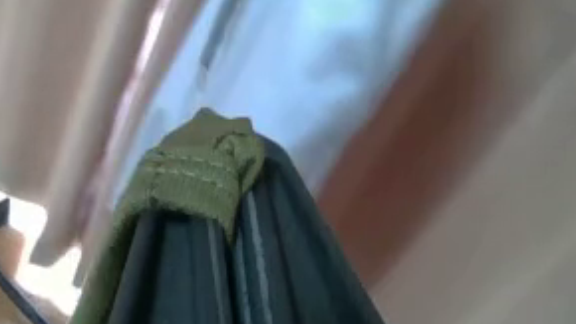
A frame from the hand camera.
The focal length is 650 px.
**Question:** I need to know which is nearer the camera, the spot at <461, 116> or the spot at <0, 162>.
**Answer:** spot at <461, 116>

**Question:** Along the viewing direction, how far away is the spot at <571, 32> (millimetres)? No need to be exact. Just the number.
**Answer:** 539

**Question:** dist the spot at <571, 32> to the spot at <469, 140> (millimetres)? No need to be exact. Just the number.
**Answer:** 121

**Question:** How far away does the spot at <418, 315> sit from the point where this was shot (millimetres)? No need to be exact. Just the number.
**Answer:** 725

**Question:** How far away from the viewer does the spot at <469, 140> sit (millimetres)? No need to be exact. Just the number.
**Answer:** 611

